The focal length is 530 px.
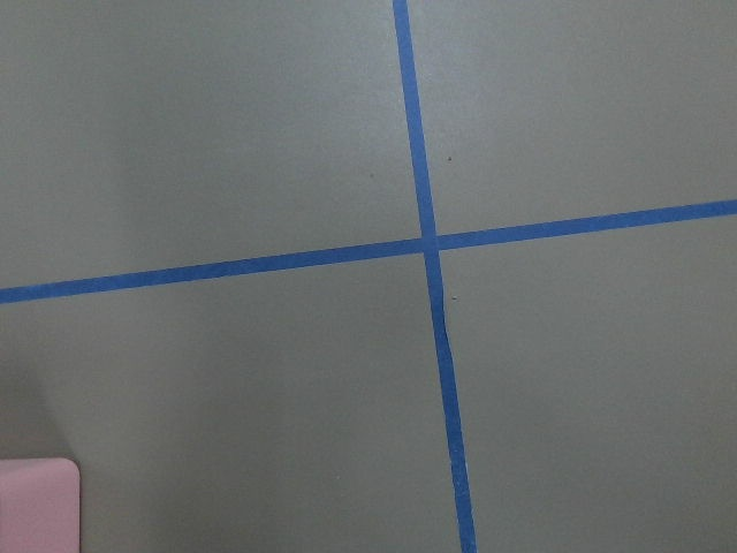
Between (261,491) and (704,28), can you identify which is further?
(704,28)

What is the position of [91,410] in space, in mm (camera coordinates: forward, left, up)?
(348, 182, -89)

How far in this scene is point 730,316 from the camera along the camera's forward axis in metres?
0.351

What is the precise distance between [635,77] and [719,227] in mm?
118

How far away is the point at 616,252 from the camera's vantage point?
357 mm

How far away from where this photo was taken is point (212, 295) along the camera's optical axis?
356 millimetres

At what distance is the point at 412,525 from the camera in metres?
0.338

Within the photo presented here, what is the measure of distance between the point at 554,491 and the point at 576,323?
0.357 ft

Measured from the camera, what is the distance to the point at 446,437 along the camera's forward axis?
0.344 m

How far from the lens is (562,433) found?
0.343 meters

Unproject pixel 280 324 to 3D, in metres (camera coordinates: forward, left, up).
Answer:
(0.353, 0.059, -0.033)

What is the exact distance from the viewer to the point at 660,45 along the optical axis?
14.69 inches

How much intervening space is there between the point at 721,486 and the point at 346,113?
13.70 inches

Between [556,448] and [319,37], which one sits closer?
[556,448]

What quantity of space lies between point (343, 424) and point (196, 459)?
98mm

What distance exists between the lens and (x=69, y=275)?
0.358 meters

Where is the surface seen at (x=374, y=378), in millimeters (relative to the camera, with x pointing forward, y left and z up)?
(348, -4, -68)

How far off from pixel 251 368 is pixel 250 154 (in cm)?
14.5

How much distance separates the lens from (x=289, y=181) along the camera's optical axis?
36.4cm

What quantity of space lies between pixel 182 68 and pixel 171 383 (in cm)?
21.8

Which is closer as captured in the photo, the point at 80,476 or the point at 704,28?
the point at 80,476
